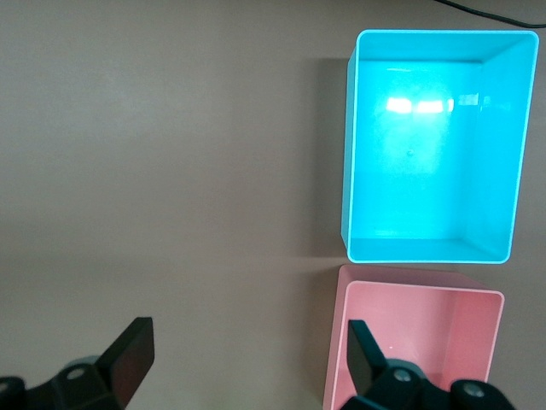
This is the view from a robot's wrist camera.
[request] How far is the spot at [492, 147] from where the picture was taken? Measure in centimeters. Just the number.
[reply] 48.9
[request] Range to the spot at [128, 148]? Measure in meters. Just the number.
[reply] 0.517
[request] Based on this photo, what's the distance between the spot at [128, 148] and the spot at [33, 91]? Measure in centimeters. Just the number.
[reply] 16.4
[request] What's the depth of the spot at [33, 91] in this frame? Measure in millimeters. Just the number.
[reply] 502
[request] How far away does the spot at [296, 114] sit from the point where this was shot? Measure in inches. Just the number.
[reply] 19.9
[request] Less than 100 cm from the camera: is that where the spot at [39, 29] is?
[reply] yes
